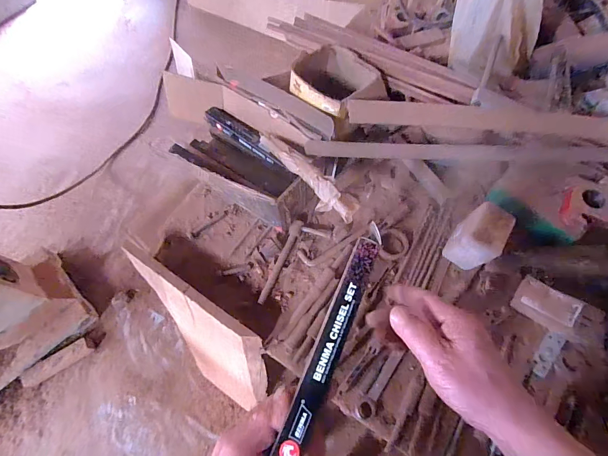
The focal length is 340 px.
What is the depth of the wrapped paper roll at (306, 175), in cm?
53.5
